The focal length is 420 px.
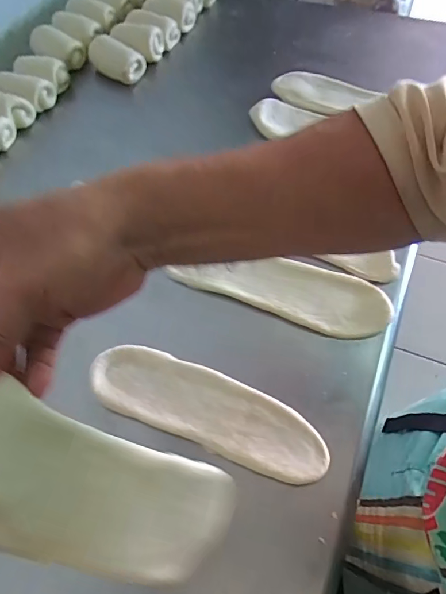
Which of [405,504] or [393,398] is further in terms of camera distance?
[393,398]

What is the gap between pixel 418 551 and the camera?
16.10 inches

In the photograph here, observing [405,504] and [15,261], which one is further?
[405,504]

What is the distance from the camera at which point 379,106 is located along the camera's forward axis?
244 mm

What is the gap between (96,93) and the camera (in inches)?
27.45

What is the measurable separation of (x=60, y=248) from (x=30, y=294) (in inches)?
1.00

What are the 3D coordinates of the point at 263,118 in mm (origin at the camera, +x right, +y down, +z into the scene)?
(58, -254, 603)

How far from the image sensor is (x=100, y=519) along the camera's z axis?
0.25 m

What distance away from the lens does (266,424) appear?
1.309ft

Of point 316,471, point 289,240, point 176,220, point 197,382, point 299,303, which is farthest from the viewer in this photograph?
point 299,303

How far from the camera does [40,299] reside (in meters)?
0.20

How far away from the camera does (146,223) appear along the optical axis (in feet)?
0.73

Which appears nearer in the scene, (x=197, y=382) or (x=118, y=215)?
(x=118, y=215)

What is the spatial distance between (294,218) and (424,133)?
0.275 ft

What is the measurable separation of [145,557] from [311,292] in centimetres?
30.6

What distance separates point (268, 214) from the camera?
0.24 meters

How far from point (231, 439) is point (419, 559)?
0.21 metres

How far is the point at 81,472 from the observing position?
23.6 cm

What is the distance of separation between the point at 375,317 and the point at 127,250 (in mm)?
313

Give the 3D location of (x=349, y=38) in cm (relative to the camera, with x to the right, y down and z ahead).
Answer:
(21.9, -44.8, 73.3)

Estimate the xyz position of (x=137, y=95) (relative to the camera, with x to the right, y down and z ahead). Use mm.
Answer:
(-143, -336, 704)

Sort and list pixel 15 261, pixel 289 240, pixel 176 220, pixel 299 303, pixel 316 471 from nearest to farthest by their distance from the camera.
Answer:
pixel 15 261 < pixel 176 220 < pixel 289 240 < pixel 316 471 < pixel 299 303

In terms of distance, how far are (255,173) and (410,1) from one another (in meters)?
1.09
